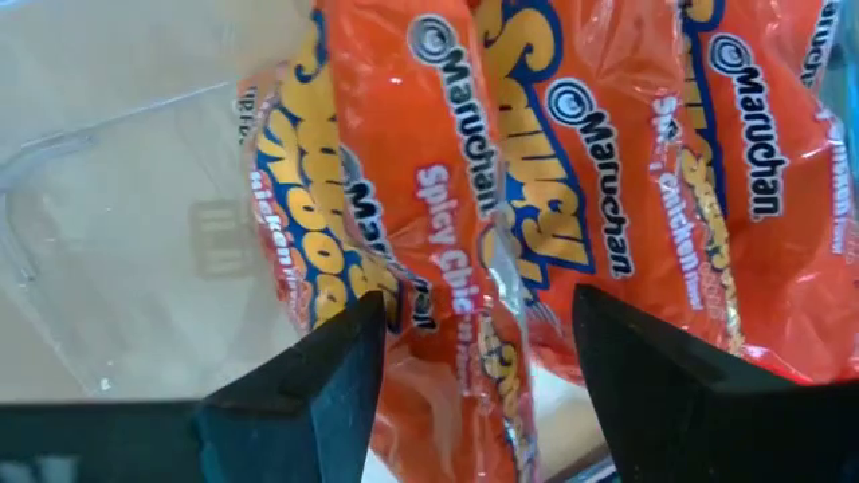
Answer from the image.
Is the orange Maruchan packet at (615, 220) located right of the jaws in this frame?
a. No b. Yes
b
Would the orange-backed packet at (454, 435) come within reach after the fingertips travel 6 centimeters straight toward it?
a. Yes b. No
a
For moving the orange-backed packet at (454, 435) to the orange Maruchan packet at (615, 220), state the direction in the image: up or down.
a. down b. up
b
